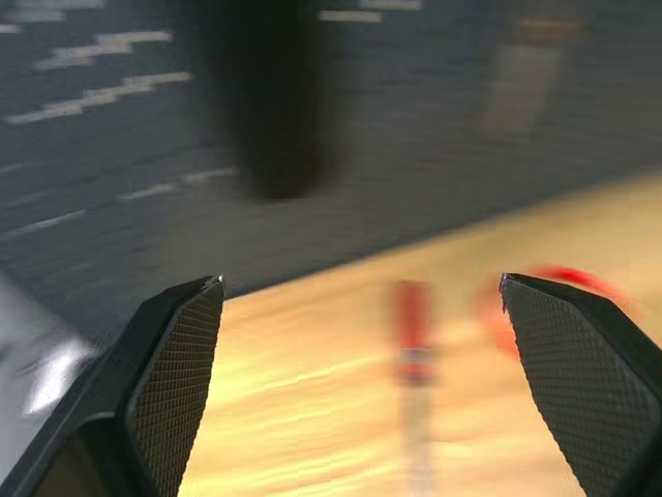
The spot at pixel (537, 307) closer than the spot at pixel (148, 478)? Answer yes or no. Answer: no
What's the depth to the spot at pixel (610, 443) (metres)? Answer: 0.066
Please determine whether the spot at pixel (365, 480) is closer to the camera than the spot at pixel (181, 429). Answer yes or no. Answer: no
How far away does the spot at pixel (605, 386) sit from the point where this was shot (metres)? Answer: 0.067
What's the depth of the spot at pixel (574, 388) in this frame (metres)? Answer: 0.076
